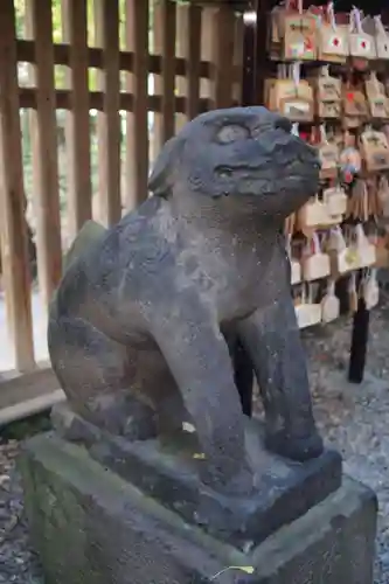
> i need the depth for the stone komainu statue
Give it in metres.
Approx. 1.88 m.
